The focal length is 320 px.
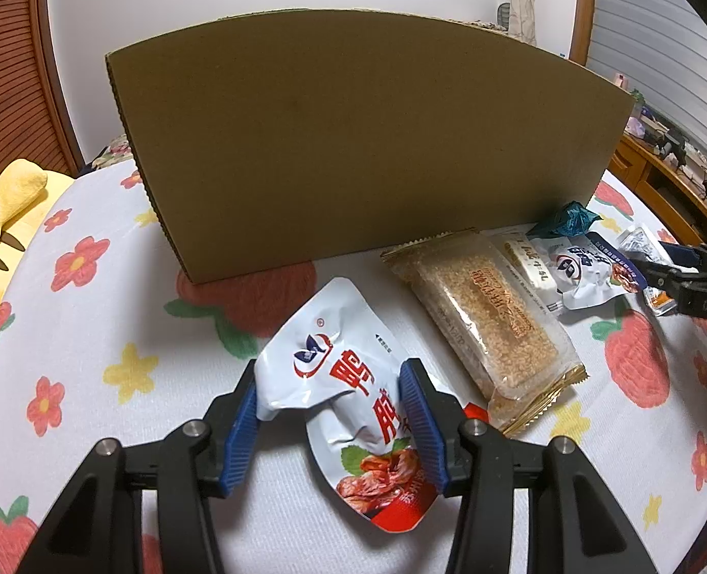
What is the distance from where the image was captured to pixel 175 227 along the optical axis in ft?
0.392

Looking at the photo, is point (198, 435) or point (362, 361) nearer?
point (198, 435)

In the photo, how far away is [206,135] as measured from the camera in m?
0.093

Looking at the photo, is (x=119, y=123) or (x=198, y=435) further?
(x=119, y=123)

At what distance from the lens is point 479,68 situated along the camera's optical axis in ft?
0.321

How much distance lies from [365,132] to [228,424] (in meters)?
0.112

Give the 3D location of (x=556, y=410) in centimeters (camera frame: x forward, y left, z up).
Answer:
(11.6, -9.6, -5.7)

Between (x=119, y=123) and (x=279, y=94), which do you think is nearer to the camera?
(x=279, y=94)

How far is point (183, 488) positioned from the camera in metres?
0.050

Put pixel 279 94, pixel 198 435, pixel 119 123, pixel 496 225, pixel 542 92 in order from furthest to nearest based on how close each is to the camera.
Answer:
1. pixel 119 123
2. pixel 496 225
3. pixel 542 92
4. pixel 279 94
5. pixel 198 435

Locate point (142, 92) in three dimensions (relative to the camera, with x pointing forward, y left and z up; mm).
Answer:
(70, 68, 64)

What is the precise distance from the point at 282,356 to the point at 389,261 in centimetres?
7.4

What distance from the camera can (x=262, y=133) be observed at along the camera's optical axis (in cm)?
10.0

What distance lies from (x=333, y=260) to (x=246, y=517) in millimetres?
129

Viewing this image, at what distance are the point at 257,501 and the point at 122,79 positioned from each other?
154 millimetres

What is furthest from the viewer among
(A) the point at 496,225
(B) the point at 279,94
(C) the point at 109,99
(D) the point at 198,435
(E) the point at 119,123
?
(E) the point at 119,123

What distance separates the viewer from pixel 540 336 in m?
0.121

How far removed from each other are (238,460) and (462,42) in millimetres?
158

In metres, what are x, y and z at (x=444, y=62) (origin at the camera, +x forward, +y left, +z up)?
(0.094, -0.036, 0.085)

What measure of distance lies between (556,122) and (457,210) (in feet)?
0.267

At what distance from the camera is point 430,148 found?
12.7cm

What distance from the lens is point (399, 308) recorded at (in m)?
0.150

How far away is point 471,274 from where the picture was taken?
0.139 m
